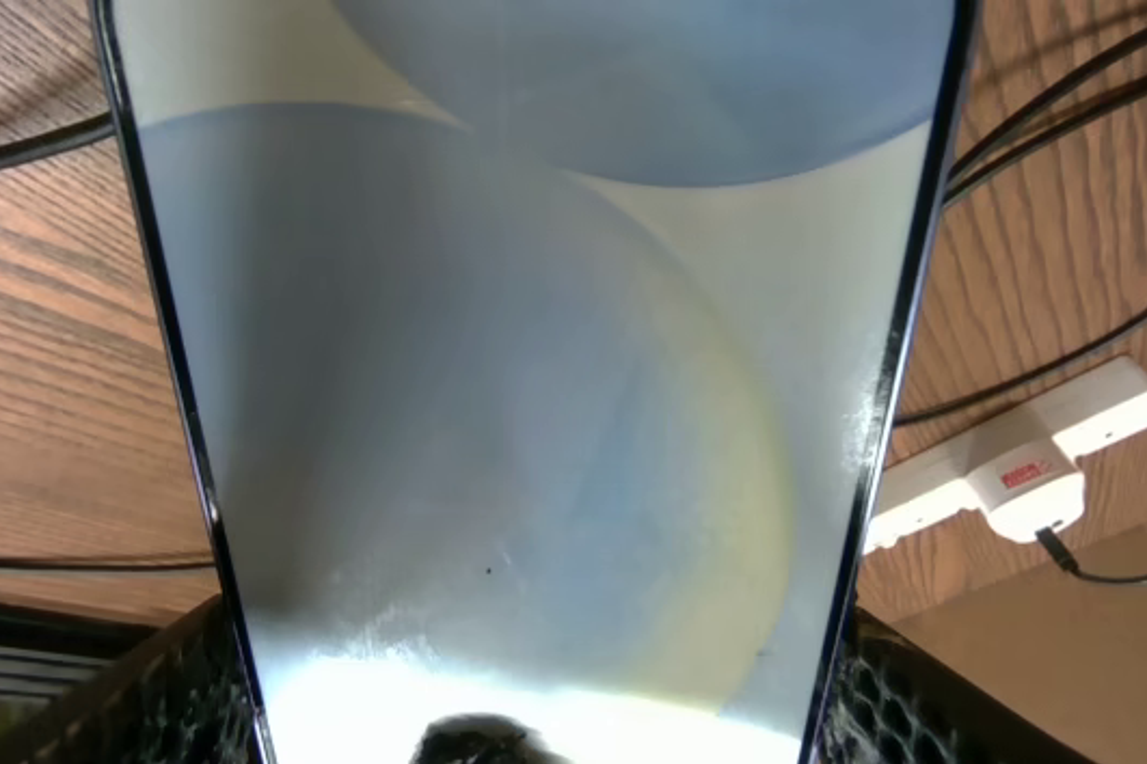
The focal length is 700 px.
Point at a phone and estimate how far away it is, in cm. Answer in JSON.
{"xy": [538, 225], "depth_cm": 6.3}
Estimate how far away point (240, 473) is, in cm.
7.4
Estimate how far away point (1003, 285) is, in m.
0.295
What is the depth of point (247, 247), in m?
0.065
